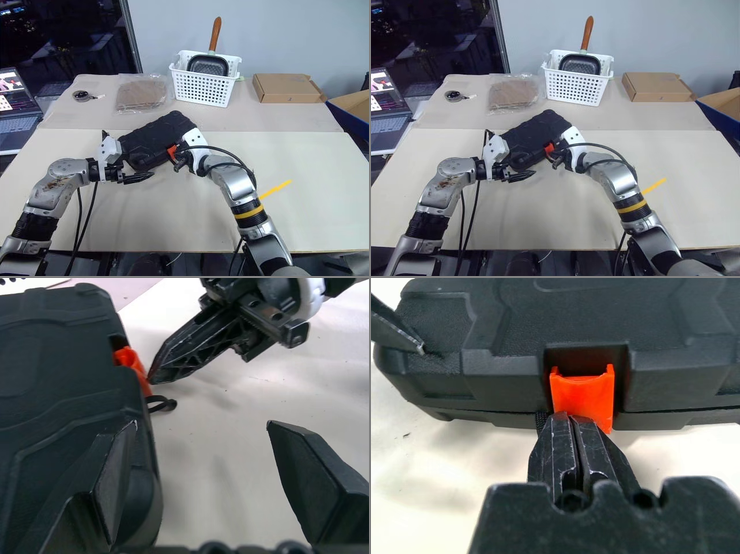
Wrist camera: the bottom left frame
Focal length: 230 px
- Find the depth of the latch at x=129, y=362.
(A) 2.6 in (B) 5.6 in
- B
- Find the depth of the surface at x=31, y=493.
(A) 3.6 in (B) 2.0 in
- A
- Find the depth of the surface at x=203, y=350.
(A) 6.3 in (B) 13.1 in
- A
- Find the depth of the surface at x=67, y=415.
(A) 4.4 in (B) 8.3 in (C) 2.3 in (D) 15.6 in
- A
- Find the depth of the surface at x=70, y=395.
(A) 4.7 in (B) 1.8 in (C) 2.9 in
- A
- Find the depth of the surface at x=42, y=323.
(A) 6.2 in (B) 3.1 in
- A
